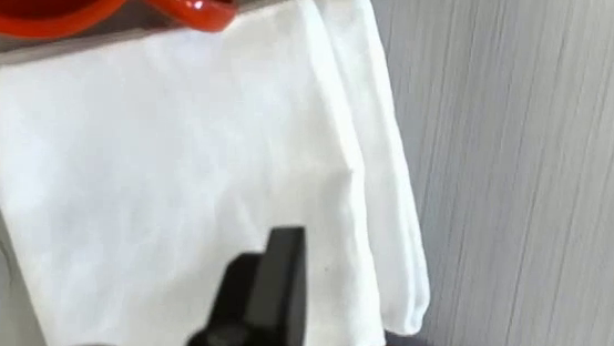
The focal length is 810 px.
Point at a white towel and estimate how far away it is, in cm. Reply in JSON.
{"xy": [174, 140], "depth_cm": 32.2}
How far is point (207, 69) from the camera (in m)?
0.308
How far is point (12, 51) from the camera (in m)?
0.333
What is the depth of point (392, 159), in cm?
31.6
